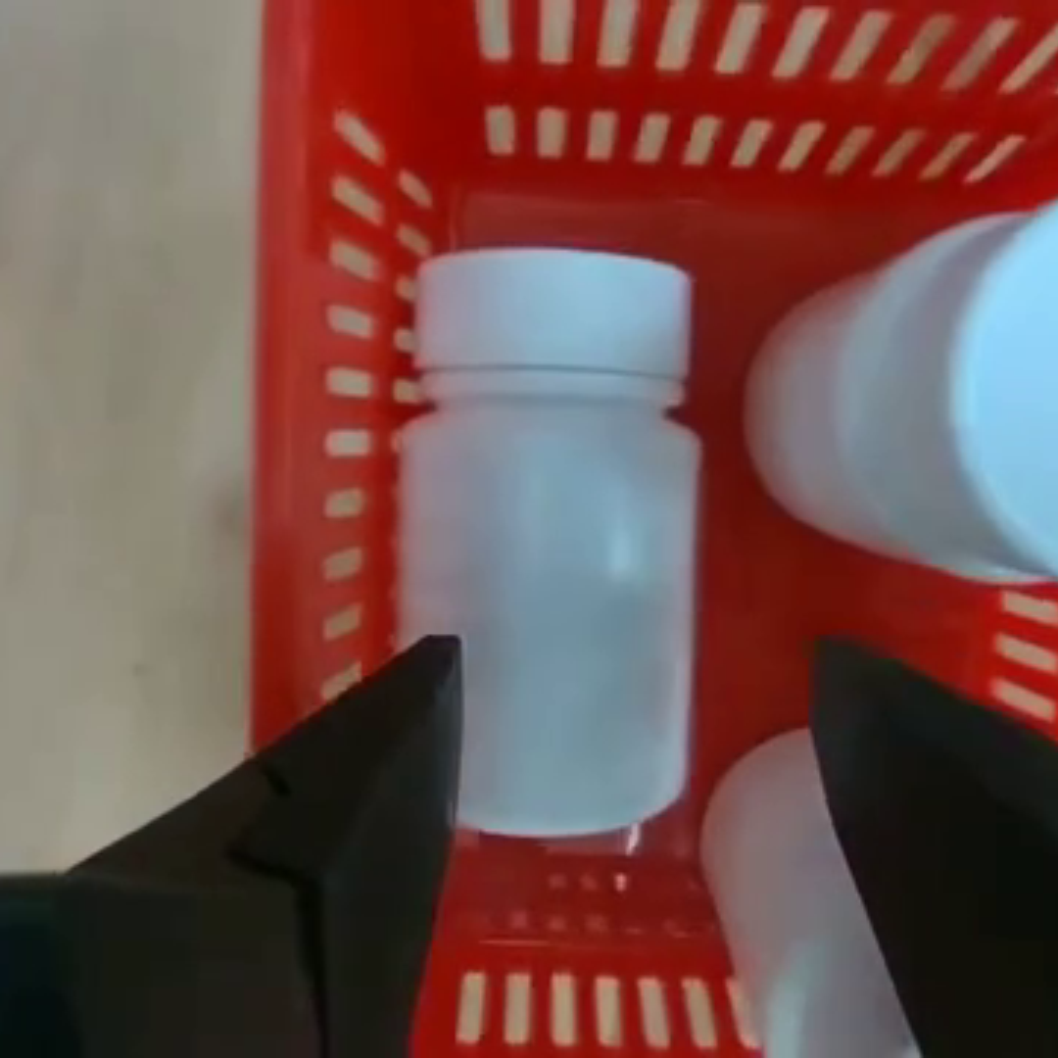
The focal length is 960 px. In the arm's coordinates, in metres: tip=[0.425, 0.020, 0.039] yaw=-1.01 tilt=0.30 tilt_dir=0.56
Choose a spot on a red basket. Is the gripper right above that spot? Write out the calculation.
Red basket: at (318, 351)
Spot straight below the gripper: (652, 664)
Error right in the image: about -0.037 m
Error up in the image: about 0.036 m
Image right, in the arm's axes = (cos(yaw), sin(yaw)) = (cos(-1.01), sin(-1.01)) = (0.532, -0.847)
Image up, in the arm's axes = (-sin(yaw), cos(yaw)) = (0.847, 0.532)
Move = error right * image right + error up * image up = -0.037 * (0.532, -0.847) + 0.036 * (0.847, 0.532) = (0.011, 0.050) m
New position = tip + move = (0.425, 0.020) + (0.011, 0.050) = (0.436, 0.070) m
Distance to move = sqrt(0.011^2 + 0.050^2) = 0.051 m
Lined up (within 0.02 m)? 0.051 >= 0.02, so no
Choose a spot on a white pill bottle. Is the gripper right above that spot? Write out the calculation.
White pill bottle: at (551, 559)
Spot straight below the gripper: (652, 664)
Error right in the image: about -0.013 m
Error up in the image: about 0.013 m
Image right, in the arm's axes = (cos(yaw), sin(yaw)) = (cos(-1.01), sin(-1.01)) = (0.532, -0.847)
Image up, in the arm's axes = (-sin(yaw), cos(yaw)) = (0.847, 0.532)
Move = error right * image right + error up * image up = -0.013 * (0.532, -0.847) + 0.013 * (0.847, 0.532) = (0.004, 0.018) m
New position = tip + move = (0.425, 0.020) + (0.004, 0.018) = (0.429, 0.038) m
Distance to move = sqrt(0.004^2 + 0.018^2) = 0.018 m
Lined up (within 0.02 m)? 0.018 < 0.02, so yes
